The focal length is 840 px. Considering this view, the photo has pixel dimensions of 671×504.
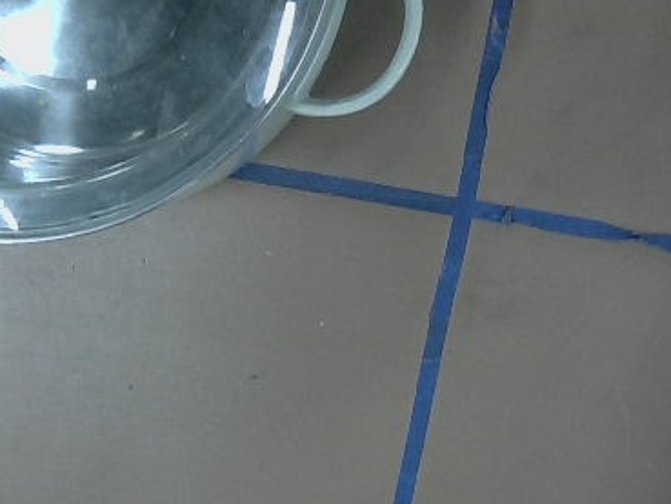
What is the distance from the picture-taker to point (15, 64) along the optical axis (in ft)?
1.22

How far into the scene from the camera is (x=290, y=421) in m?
0.46

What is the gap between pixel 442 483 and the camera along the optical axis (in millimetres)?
469

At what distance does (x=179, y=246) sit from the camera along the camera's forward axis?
445 mm

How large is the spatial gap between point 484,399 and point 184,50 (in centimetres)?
24.1

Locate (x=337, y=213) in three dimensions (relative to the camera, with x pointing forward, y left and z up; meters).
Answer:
(0.441, -0.001, 0.020)

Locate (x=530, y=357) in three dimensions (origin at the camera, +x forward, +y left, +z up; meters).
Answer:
(0.455, -0.105, -0.057)

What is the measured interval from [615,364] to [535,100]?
14.9cm

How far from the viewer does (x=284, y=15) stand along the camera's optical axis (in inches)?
11.90

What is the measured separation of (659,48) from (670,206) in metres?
0.08

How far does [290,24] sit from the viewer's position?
11.82 inches

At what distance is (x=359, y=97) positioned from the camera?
12.30 inches

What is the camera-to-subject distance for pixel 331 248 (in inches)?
17.50

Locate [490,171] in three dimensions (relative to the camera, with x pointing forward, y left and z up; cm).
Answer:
(43.7, -8.0, 4.2)

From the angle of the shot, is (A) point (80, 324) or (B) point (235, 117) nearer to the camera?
(B) point (235, 117)

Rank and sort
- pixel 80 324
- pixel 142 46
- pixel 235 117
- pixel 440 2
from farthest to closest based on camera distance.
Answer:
pixel 80 324, pixel 440 2, pixel 142 46, pixel 235 117

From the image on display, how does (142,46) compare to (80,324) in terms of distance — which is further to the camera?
(80,324)

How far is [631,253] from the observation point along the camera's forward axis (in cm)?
44.4

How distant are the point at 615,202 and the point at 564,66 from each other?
7.6 centimetres

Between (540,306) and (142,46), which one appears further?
(540,306)

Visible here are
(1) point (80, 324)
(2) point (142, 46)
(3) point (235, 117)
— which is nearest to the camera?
(3) point (235, 117)

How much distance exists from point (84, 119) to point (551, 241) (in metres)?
0.24

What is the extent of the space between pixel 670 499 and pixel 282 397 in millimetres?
225
